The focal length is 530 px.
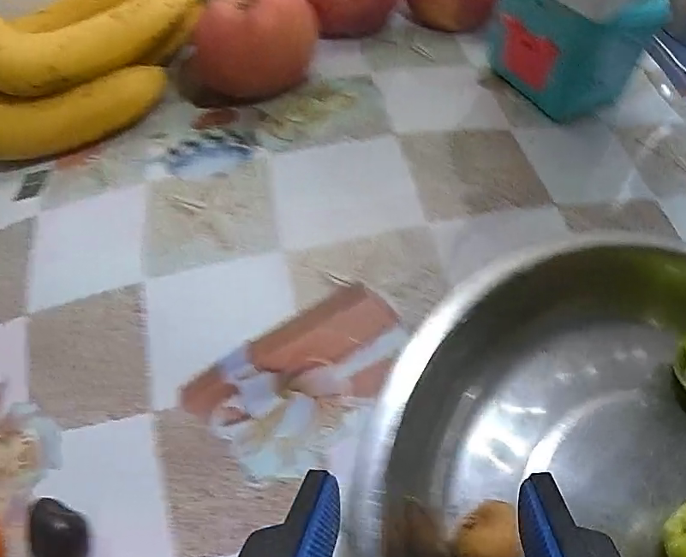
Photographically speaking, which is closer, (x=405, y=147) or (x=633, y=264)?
(x=633, y=264)

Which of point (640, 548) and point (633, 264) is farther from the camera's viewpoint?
point (633, 264)

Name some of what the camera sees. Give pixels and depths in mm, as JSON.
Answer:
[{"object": "steel bowl", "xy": [586, 256], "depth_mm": 196}, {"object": "teal box", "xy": [574, 59], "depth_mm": 243}]

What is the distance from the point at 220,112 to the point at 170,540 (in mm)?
225

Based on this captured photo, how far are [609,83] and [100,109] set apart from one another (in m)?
0.29

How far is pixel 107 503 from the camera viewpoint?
18.1 centimetres

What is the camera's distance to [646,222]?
0.792 feet

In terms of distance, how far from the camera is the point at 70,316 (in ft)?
0.73

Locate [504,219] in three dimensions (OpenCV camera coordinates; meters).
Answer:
(0.076, -0.029, 0.241)

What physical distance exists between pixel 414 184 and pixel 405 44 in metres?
0.13

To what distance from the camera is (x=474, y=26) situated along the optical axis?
0.33 meters

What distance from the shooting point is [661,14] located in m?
0.22

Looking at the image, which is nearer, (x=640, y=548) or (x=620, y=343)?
(x=640, y=548)

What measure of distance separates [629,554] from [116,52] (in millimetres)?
349

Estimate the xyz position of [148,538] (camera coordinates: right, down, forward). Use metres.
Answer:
(-0.078, 0.096, 0.174)

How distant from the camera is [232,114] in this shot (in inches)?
11.35

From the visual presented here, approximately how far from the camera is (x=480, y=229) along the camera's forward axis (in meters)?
0.24

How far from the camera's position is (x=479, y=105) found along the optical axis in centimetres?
28.8
